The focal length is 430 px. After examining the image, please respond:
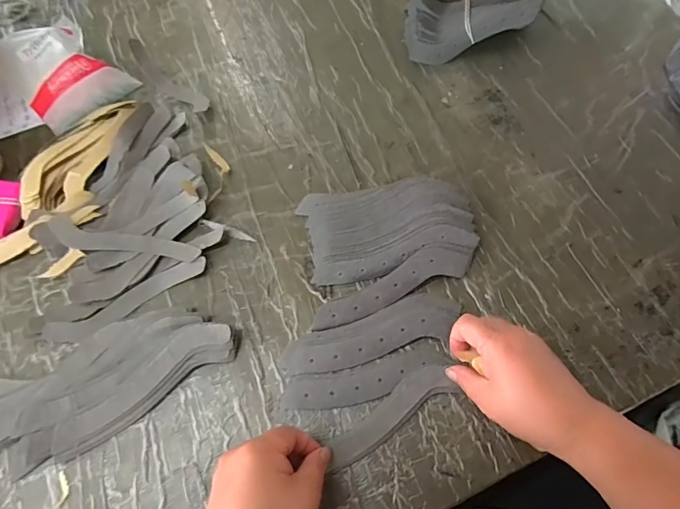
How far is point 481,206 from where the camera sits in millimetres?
468

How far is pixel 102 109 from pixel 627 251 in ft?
2.022

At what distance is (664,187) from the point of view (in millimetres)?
453

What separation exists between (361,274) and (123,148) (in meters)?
0.312

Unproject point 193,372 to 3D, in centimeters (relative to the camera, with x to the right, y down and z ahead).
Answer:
(-13.6, 11.1, 41.5)

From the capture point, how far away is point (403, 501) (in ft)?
1.142

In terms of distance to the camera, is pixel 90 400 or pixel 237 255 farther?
pixel 237 255

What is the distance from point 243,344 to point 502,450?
0.836 ft

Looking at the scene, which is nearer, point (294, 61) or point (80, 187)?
point (80, 187)

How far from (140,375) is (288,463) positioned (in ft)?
0.555

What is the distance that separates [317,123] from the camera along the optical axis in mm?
537

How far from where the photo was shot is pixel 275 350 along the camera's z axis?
416 mm

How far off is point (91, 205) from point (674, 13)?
2.632 feet

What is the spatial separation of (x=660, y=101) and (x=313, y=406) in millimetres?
556

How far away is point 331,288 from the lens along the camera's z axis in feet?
1.438

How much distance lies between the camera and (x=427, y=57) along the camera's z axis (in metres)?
0.560

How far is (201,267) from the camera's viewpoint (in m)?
0.454

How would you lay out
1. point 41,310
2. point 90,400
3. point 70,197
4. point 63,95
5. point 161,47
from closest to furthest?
1. point 90,400
2. point 41,310
3. point 70,197
4. point 63,95
5. point 161,47

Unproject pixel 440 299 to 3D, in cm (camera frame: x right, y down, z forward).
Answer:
(10.2, 4.5, 42.0)

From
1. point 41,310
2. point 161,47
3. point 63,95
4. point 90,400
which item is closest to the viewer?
point 90,400

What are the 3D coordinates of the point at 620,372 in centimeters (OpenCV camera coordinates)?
(26.1, 11.0, 37.4)

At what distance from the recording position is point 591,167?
476mm

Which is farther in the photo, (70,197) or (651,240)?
(70,197)
